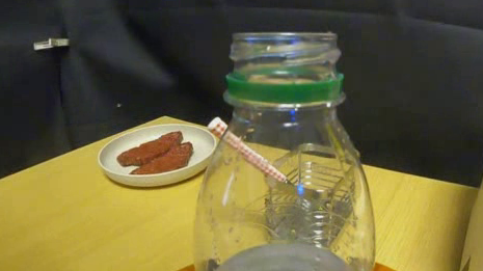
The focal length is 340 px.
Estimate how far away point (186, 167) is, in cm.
47.2
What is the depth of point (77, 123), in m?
0.900
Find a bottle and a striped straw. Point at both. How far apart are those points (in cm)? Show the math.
Bottle: pixel (285, 231), depth: about 8.7 cm
Striped straw: pixel (234, 142), depth: about 9.3 cm
Difference in the image plane: about 3.0 cm
Depth difference = 9.3 - 8.7 = 0.6 cm
Total distance = sqrt(difference in the image plane^2 + depth difference^2) = sqrt(3.0^2 + 0.6^2) = 3.1 cm
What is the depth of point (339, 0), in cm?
51.0
